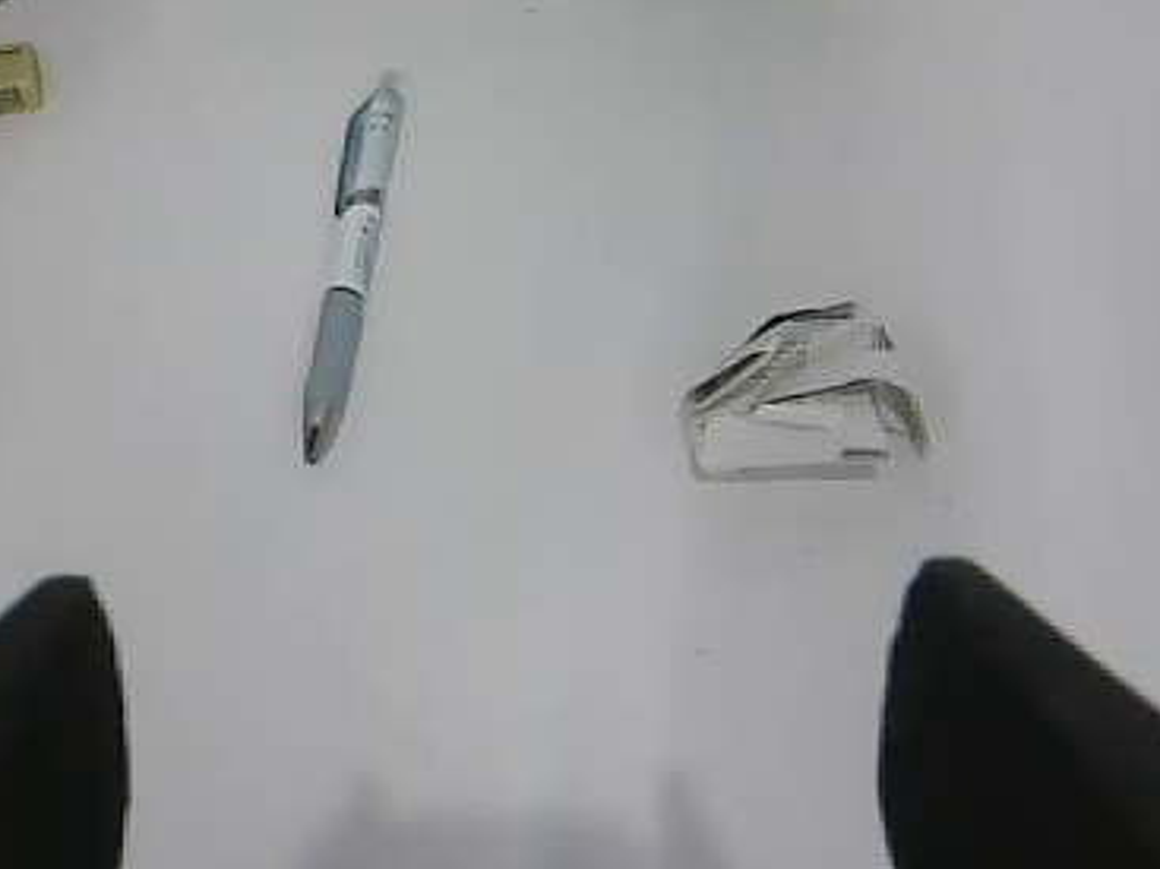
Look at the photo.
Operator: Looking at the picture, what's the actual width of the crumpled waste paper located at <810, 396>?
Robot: 5.7 centimetres
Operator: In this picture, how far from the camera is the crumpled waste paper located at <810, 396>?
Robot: 40.4 centimetres
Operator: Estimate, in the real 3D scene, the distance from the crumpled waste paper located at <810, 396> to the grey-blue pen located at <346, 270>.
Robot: 13.1 centimetres
